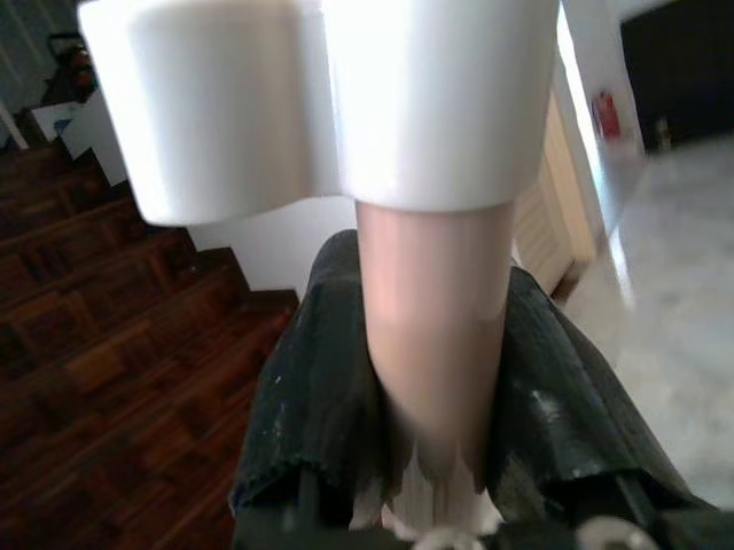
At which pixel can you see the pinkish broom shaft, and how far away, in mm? [434, 334], 54 mm
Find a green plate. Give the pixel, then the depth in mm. Not in the image.
